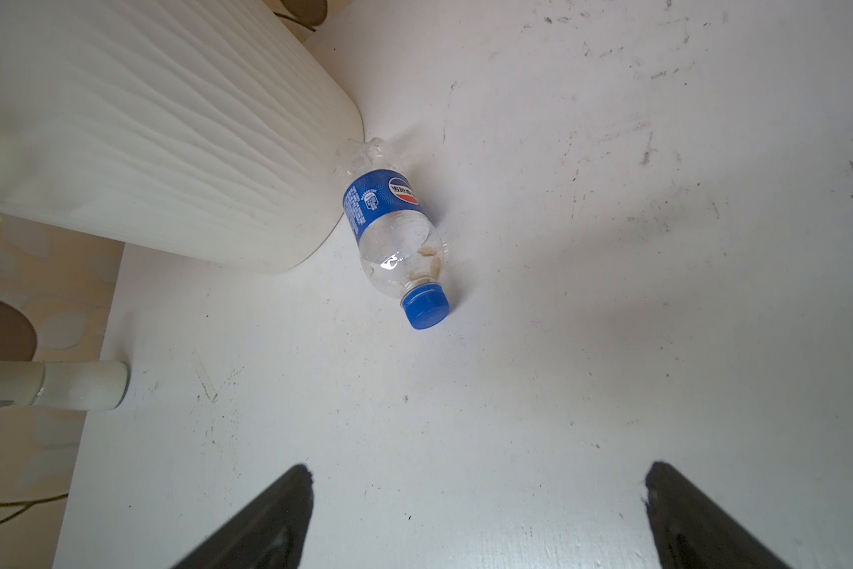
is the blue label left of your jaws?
yes

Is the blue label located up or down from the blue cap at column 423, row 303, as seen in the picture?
up

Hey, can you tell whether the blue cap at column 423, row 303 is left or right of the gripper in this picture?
left

